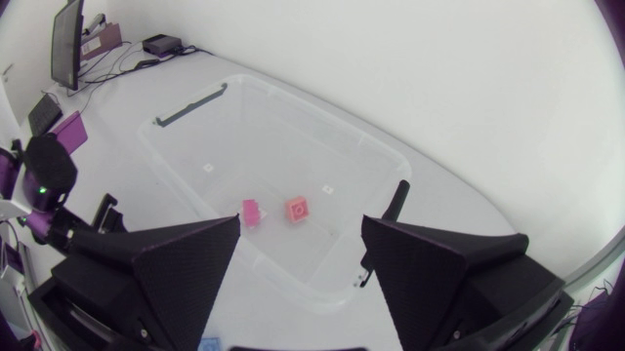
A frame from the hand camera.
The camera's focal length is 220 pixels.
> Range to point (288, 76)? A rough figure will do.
26 inches
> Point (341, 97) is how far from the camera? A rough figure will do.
23 inches
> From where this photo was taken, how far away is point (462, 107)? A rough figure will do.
16 inches
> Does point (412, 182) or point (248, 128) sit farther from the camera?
point (412, 182)
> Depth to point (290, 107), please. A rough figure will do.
12 inches
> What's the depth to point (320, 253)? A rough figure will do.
13 inches
